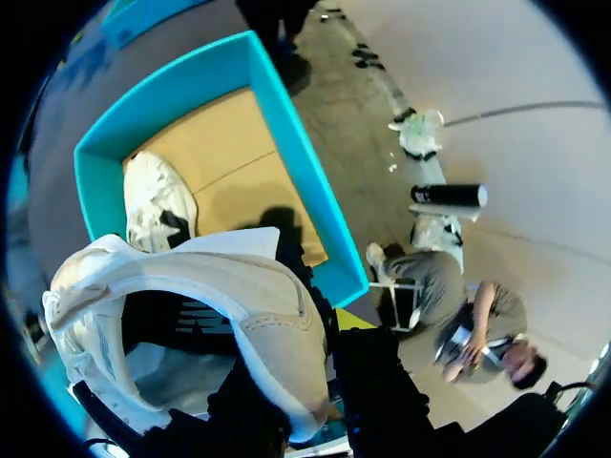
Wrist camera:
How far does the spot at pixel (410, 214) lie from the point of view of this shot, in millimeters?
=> 1349 millimeters
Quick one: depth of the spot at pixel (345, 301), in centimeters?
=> 23.0 centimeters
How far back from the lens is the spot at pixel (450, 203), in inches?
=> 40.3 inches
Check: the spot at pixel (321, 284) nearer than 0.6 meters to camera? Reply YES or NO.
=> YES
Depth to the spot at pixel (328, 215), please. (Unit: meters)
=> 0.231 meters
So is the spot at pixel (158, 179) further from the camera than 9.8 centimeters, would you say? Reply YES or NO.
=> YES
